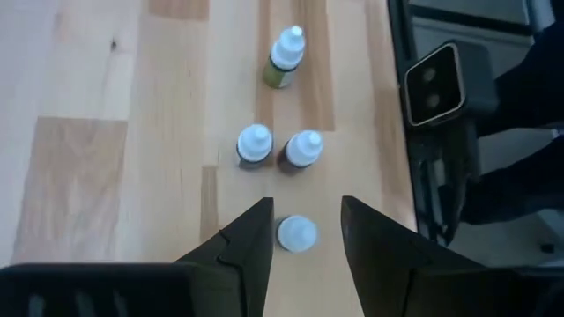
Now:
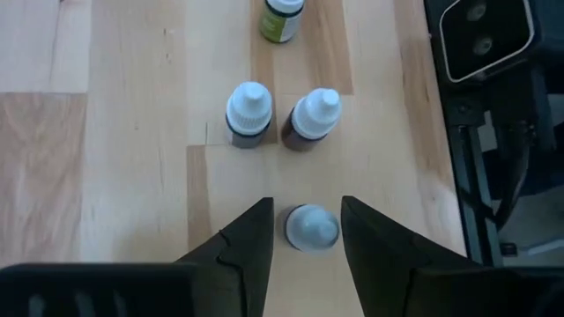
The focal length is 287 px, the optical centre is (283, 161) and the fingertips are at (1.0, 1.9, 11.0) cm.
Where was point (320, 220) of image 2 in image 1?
[306, 227]
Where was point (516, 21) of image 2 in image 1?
[454, 86]
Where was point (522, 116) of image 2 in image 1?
[460, 156]
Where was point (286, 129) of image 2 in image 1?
[281, 157]
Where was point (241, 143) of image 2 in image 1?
[245, 166]
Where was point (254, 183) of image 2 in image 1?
[254, 197]
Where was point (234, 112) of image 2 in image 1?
[244, 145]
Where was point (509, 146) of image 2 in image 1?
[453, 178]
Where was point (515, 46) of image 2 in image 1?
[453, 104]
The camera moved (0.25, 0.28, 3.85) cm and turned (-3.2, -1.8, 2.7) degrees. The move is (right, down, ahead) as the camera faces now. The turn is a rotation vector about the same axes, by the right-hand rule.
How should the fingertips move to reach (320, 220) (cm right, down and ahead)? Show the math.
Same point in image 1: (306, 227)
Lens distortion: small
With the camera's turn undone = (306, 227) rotated by (3.2, 1.8, -2.7) degrees = (317, 209)
Disparity in y = 209 − 220 = -11 px
Pixels from centre = 209 − 161 = 48 px
Depth = (focal length × move down − pixels from centre × move ahead) / disparity = (287 × 0.28 − 48 × 3.85) / (-11) = (80.36 − 184.8) / (-11) = -104.44 / (-11) = 9.5 cm
Right of the camera = (x − centre x) × depth / focal length = (320 − 283) × 9.5 / 287 = 1.2 cm
Down from the camera = (y − centre y) × depth / focal length = (220 − 161) × 9.5 / 287 = 2.0 cm
From the fingertips = (right, down, depth) − fingertips = (1.2, 2.0, 9.5) − (1.0, 1.9, 11.0) = (0.2, 0.1, -1.5) cm
Between the fingers? yes
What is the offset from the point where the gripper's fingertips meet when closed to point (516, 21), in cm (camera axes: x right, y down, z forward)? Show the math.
Same point in image 1: (454, 86)
Lens distortion: small
With the camera's turn undone = (454, 86) rotated by (3.2, 1.8, -2.7) degrees = (465, 58)
Disparity in x = 465 − 516 = -51 px
Pixels from centre = 465 − 283 = 182 px
Depth = (focal length × move right − pixels from centre × move ahead) / disparity = (287 × 0.25 − 182 × 3.85) / (-51) = (71.75 − 700.7) / (-51) = -628.95 / (-51) = 12.3 cm
Right of the camera ≈ 10.1 cm
Down from the camera ≈ -6.1 cm
From the fingertips = (right, down, depth) − fingertips = (10.1, -6.1, 12.3) − (1.0, 1.9, 11.0) = (9.1, -8.0, 1.3) cm
Between the fingers? no
